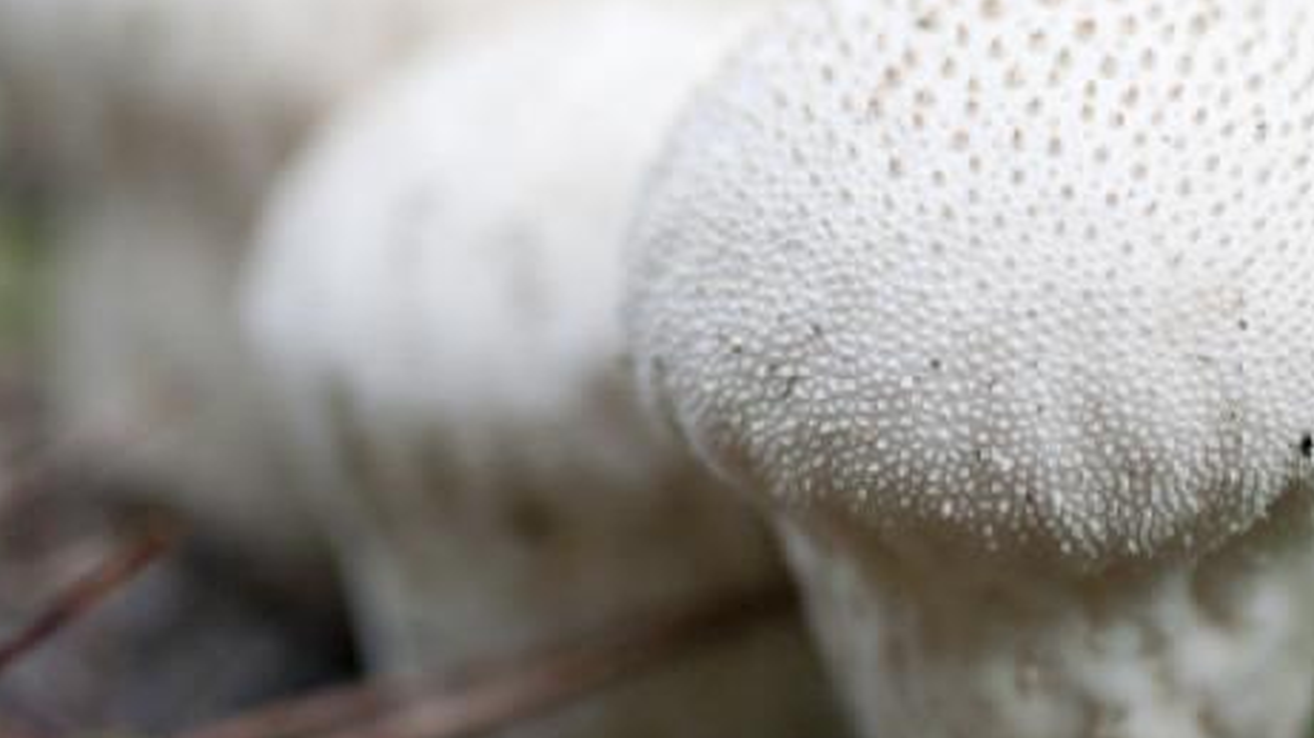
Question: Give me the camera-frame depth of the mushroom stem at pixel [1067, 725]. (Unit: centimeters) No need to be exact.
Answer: 16

